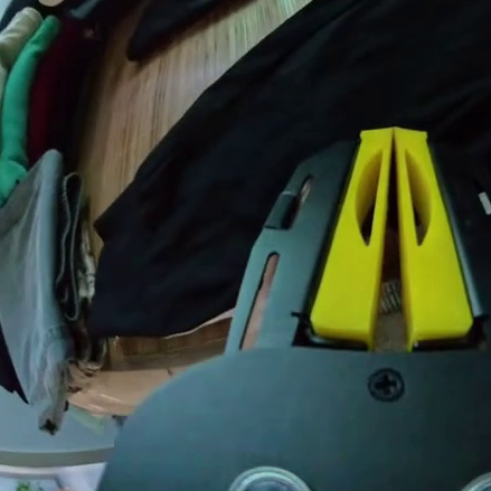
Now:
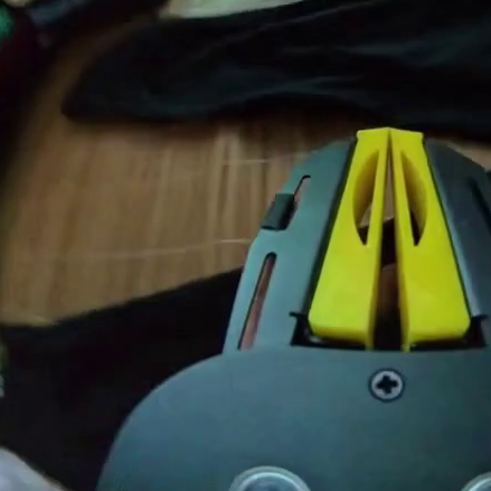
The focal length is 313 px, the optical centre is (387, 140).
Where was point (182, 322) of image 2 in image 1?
[265, 53]
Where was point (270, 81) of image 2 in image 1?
out of view
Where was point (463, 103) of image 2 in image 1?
out of view
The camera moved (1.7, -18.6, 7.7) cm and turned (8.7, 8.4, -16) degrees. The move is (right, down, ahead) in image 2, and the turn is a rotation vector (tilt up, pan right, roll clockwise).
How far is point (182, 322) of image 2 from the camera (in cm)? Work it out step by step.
In image 1: (265, 53)
Lens distortion: too large to triangulate
Depth by eye ≈ 16.0 cm
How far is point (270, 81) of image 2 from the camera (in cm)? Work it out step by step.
In image 1: out of view, so can't triangulate
Depth by eye ≈ 28.6 cm
